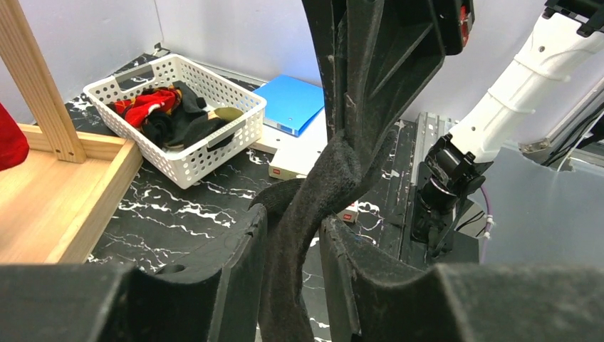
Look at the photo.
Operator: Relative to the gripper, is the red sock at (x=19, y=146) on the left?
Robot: yep
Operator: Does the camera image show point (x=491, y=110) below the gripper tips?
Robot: nope
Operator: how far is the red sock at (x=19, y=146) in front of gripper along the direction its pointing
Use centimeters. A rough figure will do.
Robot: 16
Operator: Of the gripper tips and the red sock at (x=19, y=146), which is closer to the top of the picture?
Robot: the red sock at (x=19, y=146)
